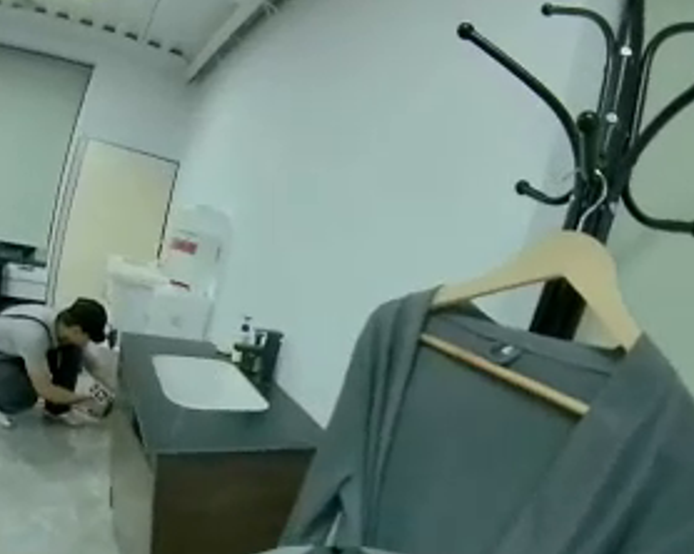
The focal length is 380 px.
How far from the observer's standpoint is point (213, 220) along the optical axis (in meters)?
1.931

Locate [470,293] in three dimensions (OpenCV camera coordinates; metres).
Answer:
(0.137, 0.015, 0.410)

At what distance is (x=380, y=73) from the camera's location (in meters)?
1.162

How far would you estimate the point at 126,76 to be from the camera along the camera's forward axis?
11.482 feet

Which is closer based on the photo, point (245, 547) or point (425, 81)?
point (245, 547)

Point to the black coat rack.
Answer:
(617, 46)

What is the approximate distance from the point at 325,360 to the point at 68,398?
1.352m

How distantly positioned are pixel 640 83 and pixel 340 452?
1.929 ft

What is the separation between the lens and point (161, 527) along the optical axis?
64.1cm

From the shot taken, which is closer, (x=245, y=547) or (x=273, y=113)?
(x=245, y=547)

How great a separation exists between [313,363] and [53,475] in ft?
4.398

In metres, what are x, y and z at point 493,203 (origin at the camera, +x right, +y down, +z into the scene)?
(0.292, -0.154, 0.744)

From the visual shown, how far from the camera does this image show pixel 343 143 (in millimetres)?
1234

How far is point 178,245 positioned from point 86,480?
47.92 inches

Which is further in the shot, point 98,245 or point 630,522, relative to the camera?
point 98,245

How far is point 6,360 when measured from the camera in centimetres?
139.1

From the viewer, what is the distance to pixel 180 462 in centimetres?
66.4

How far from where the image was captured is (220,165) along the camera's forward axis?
2320 mm
